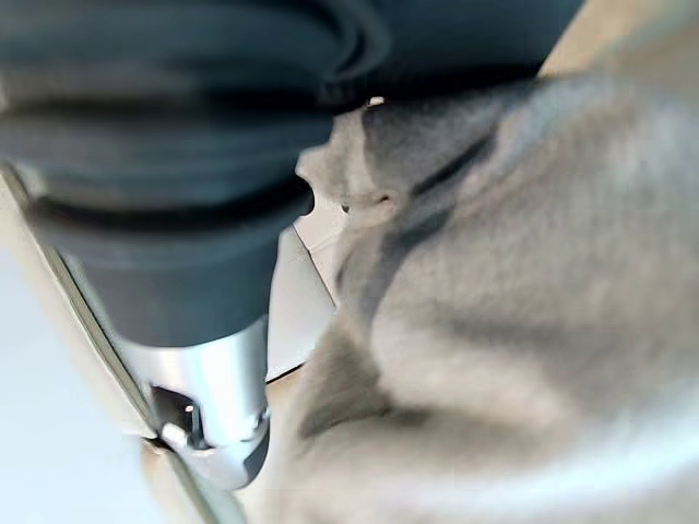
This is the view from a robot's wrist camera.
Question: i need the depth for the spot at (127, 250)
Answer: 6.4 cm

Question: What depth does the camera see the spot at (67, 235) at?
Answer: 6.3 cm

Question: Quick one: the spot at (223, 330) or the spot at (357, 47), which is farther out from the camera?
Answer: the spot at (223, 330)

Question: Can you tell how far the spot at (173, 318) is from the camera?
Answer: 8.0 cm

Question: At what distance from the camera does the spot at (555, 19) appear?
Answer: 6.6 cm

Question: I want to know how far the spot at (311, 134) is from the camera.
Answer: 6.3 cm

